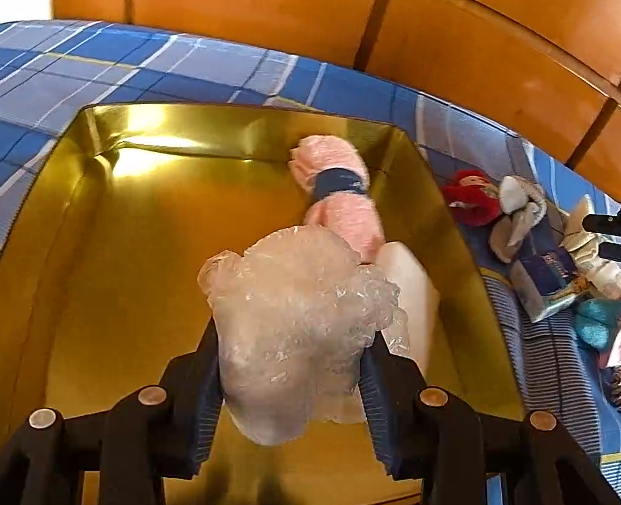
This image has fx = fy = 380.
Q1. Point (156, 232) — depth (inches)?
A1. Roughly 9.6 inches.

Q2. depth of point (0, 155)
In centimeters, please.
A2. Roughly 24.8 centimeters.

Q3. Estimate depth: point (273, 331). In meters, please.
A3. Roughly 0.101 meters.

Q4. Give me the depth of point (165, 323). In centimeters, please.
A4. Roughly 20.8 centimeters.

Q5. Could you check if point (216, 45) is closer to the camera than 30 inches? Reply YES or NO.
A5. YES.

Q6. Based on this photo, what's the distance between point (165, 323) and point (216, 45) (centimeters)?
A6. Roughly 39.3 centimeters.

